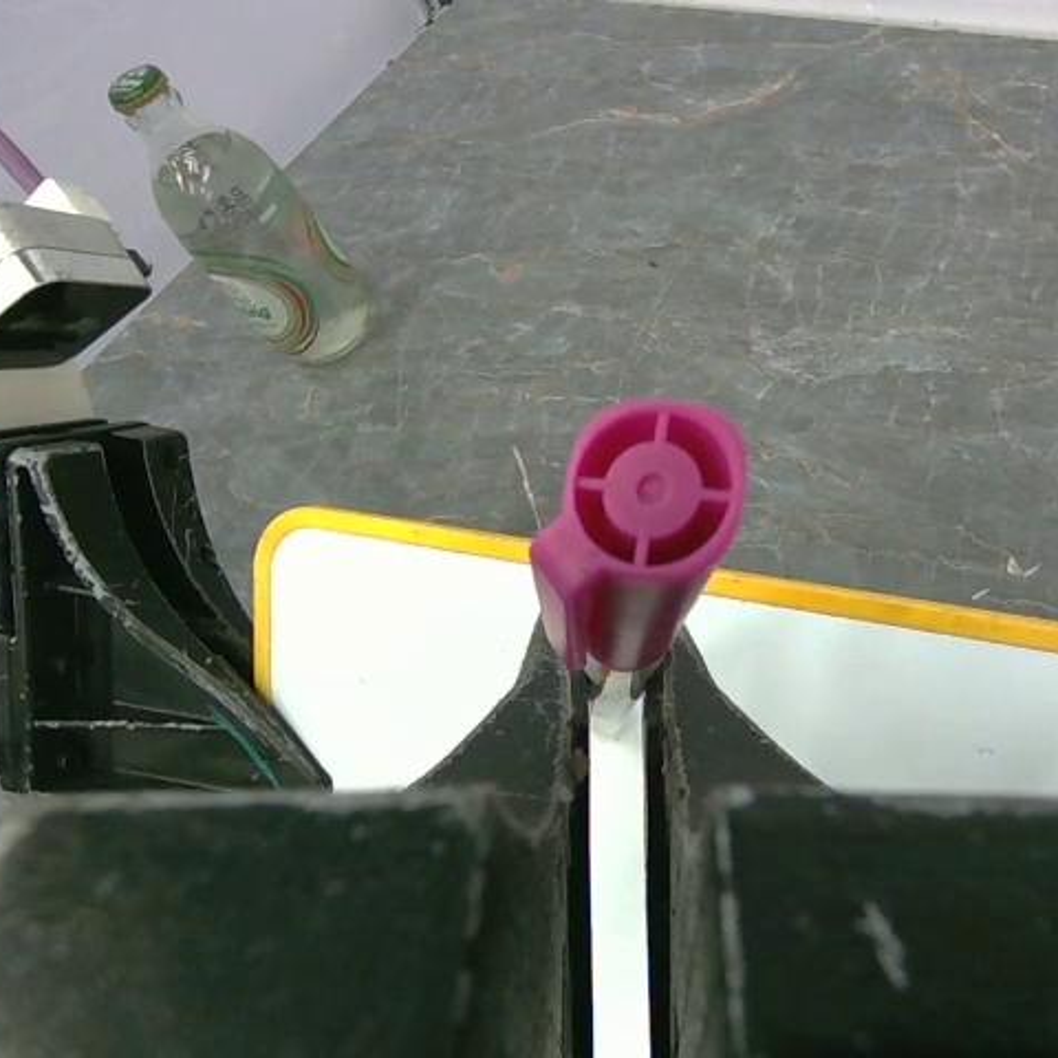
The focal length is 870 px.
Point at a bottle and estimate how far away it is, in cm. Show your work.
Pixel: (236, 214)
Endpoints: (191, 251), (282, 172)
Size in pixels = √((282 − 191)² + (251 − 172)²) = 121 px
Physical size ≈ 6.3 cm
Depth = focal length × physical size / size in pixels = 870 × 6.3 / 121 = 45.3 cm
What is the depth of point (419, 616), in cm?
23.3
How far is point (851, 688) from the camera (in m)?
0.20
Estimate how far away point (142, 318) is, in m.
0.60
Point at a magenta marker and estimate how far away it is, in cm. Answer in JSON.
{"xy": [644, 530], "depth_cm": 6.2}
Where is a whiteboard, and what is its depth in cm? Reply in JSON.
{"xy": [375, 611], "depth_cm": 23.7}
